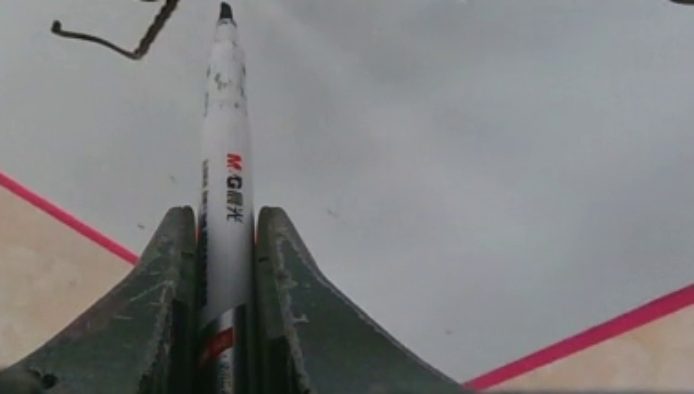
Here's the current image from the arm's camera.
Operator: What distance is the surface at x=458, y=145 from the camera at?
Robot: I'd estimate 21.2 cm.
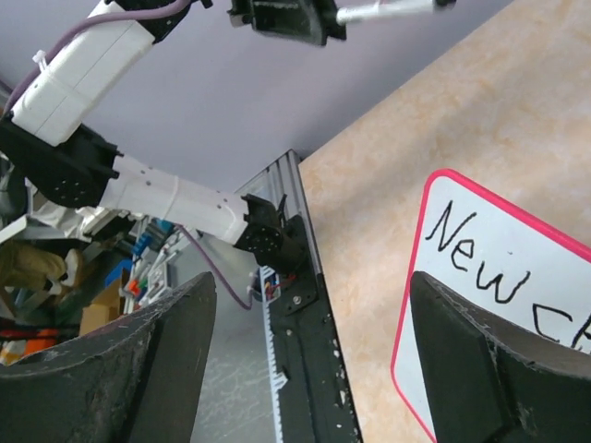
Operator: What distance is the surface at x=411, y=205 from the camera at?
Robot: I'd estimate 61.1 cm.
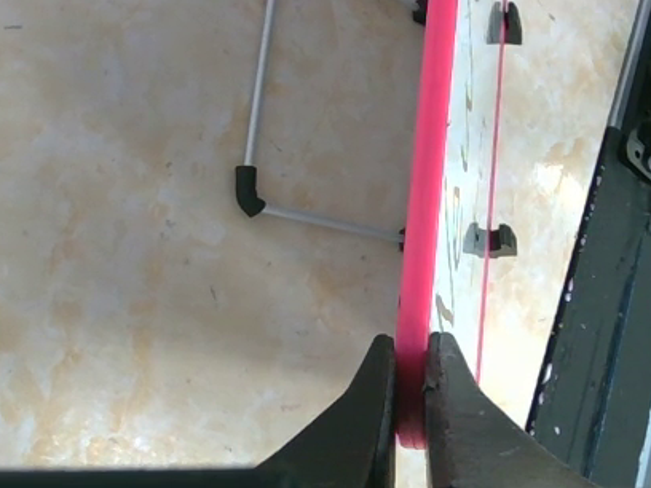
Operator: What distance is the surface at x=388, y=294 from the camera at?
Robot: I'd estimate 39.9 cm.
